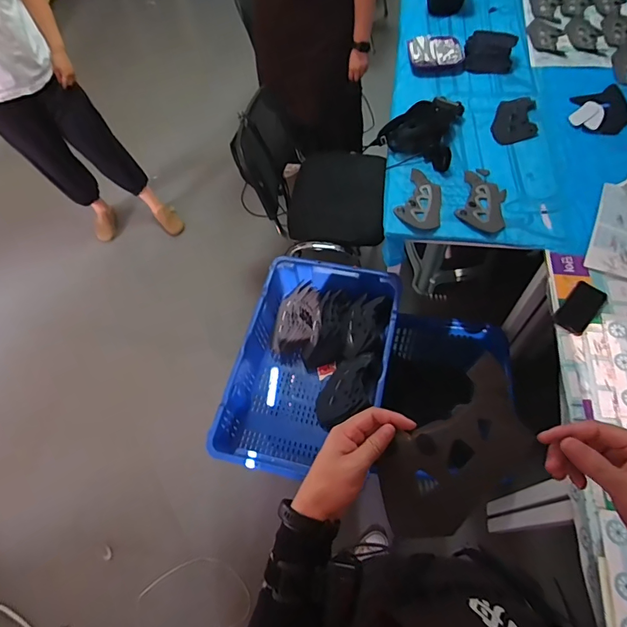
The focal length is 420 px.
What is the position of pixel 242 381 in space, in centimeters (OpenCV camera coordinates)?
(-22.0, 20.9, 129.2)

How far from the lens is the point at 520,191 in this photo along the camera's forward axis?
1261 mm

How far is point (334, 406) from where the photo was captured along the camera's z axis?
126.5 cm

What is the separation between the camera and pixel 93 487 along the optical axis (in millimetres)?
1664

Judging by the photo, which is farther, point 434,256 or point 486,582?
point 434,256

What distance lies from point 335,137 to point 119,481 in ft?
6.010

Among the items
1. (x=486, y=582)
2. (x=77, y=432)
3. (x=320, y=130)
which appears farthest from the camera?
(x=320, y=130)

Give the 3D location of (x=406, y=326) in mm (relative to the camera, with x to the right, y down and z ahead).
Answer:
(354, 48, 1589)

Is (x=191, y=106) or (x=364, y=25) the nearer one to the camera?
(x=364, y=25)

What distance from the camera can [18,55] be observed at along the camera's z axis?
1.527m

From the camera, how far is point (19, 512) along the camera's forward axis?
5.209 feet

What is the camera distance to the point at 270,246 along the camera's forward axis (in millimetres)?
2106

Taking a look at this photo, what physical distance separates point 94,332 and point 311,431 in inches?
52.17

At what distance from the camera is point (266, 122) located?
2043 millimetres

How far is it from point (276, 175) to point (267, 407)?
36.90 inches

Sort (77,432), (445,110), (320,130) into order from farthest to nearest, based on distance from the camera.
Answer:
1. (320,130)
2. (77,432)
3. (445,110)

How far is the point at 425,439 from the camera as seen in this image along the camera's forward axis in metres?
0.459

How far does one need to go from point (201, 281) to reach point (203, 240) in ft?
0.797

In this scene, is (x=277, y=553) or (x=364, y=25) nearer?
(x=277, y=553)

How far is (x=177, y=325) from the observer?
212.6cm

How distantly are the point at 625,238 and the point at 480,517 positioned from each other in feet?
3.451

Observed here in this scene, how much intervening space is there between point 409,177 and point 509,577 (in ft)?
3.480

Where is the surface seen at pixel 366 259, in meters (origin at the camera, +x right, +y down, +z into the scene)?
(0.278, -0.287, 2.222)
